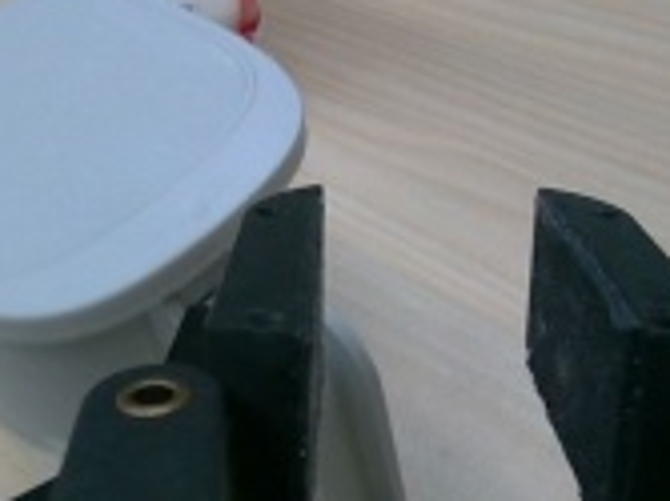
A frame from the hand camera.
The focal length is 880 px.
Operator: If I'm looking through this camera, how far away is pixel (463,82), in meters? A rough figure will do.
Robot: 0.33
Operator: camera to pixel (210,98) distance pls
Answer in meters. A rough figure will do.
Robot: 0.16
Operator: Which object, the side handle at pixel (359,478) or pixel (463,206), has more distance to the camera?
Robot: pixel (463,206)
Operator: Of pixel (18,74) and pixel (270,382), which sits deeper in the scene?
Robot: pixel (18,74)
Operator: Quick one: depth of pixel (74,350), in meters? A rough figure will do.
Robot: 0.14
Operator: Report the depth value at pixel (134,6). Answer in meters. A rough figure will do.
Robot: 0.18
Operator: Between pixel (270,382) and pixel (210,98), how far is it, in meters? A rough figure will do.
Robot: 0.09
